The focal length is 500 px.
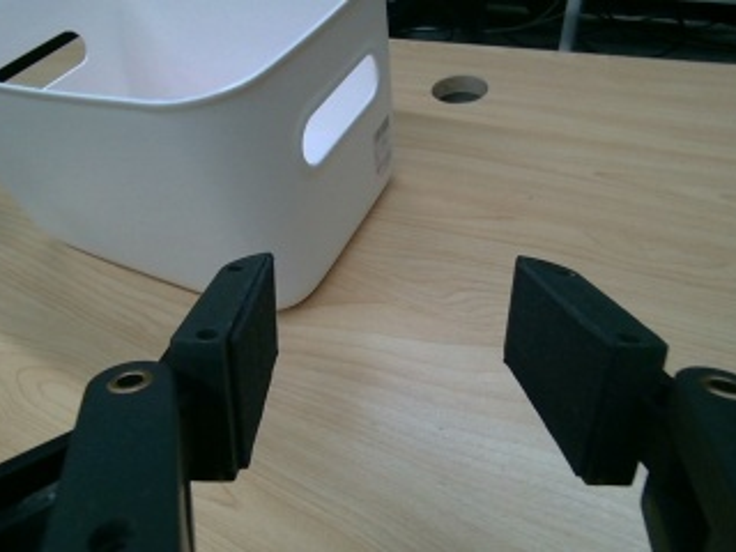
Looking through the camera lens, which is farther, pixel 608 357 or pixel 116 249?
pixel 116 249

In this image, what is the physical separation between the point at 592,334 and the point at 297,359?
8.71 inches

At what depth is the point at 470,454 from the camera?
0.782 feet

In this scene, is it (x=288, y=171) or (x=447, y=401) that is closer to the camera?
(x=288, y=171)

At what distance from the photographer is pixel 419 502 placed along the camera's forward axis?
0.226m

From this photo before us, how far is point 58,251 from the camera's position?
14.40 inches

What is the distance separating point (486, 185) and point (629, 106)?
14.9cm

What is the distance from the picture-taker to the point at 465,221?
13.39 inches

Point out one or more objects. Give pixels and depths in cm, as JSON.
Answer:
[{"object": "bin", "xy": [175, 148], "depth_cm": 20.7}]

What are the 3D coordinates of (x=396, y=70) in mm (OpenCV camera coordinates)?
(28, -201, 490)

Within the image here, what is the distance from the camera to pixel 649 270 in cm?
29.8

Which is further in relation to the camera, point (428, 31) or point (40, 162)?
point (428, 31)

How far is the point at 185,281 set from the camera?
1.014 feet

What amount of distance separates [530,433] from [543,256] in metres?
0.118

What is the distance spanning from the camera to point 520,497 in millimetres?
223

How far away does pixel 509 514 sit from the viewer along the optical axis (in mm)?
219

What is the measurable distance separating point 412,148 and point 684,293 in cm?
21.5

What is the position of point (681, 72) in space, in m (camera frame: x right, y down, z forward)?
(0.266, -0.173, 0.431)
